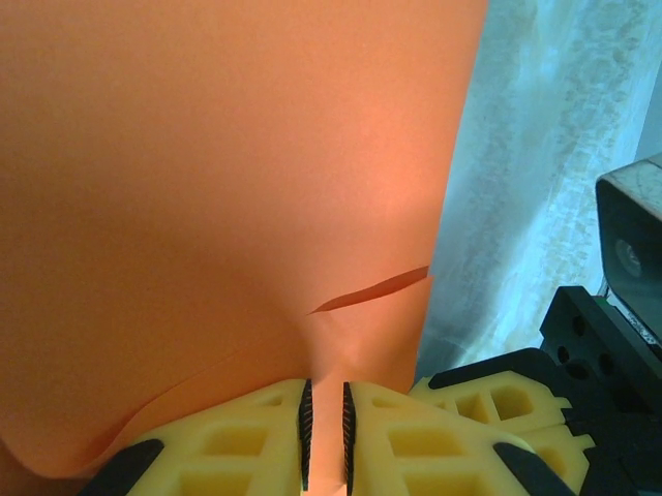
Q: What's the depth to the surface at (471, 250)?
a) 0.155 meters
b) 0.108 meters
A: a) 0.155 meters
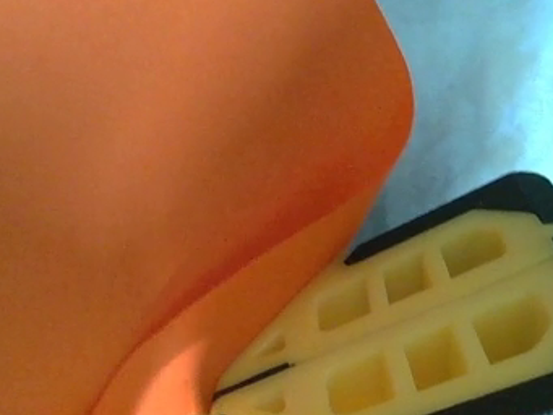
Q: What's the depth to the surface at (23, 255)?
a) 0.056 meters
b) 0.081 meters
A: b) 0.081 meters
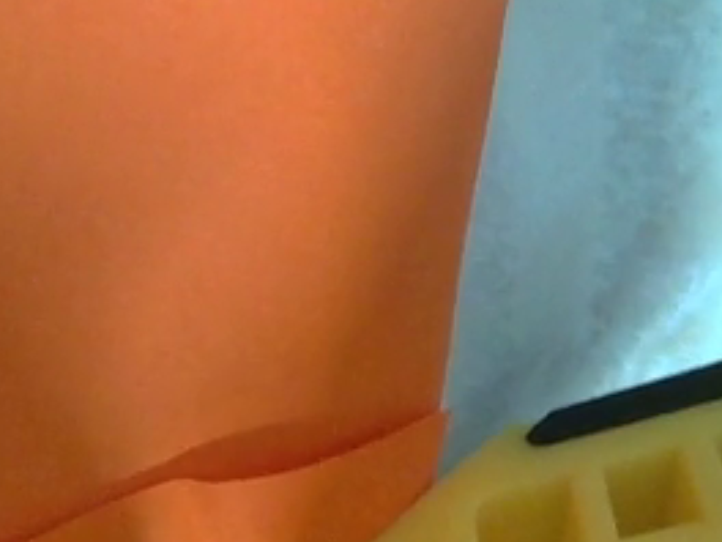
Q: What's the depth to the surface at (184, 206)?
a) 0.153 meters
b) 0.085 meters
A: b) 0.085 meters
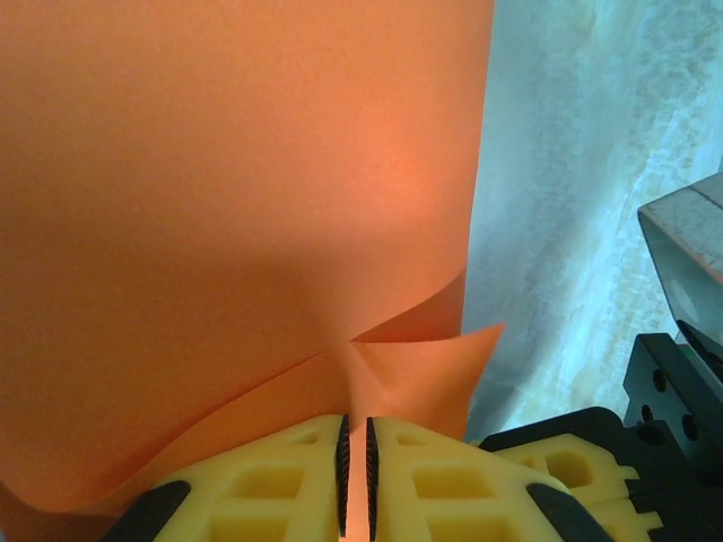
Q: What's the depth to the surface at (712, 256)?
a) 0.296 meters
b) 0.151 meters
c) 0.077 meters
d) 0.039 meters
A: c) 0.077 meters
